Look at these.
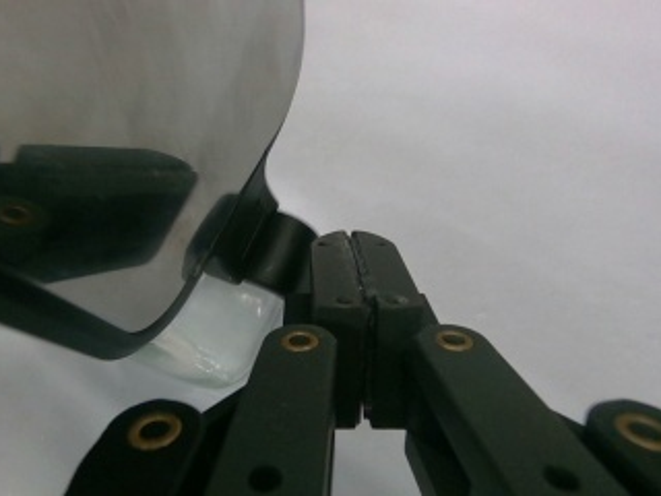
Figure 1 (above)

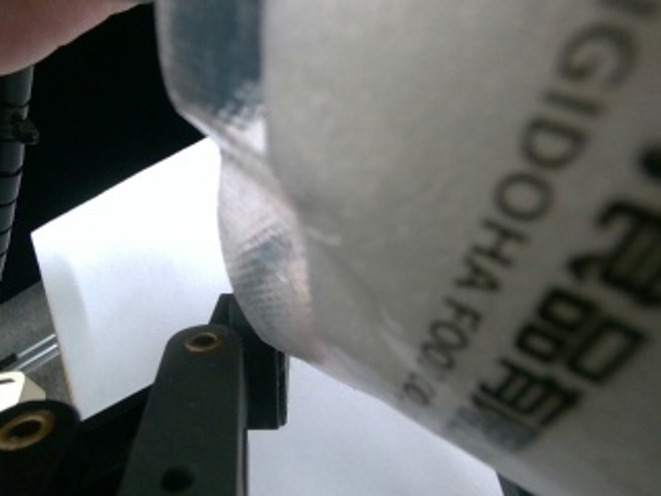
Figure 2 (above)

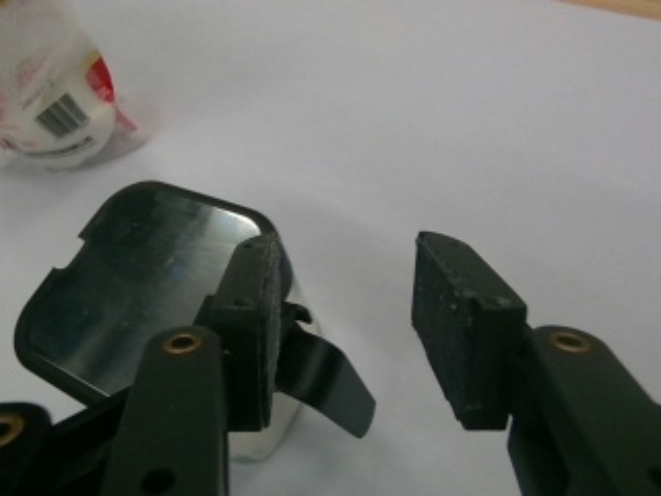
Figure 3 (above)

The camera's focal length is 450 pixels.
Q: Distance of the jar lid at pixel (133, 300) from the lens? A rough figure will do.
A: ~6 inches
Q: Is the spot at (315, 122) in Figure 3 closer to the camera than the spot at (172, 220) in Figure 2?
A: yes
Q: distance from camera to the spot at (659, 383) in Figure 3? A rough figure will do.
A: ~7 inches
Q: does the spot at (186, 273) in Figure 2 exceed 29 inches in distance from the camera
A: no
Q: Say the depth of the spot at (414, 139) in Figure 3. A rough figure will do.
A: ~10 inches
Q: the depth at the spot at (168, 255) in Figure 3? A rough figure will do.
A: ~6 inches
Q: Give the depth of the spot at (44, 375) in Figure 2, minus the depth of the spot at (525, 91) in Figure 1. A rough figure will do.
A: 37 inches
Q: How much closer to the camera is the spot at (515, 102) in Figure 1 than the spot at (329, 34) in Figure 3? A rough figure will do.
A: 6 inches
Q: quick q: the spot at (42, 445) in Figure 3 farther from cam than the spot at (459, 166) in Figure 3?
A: no
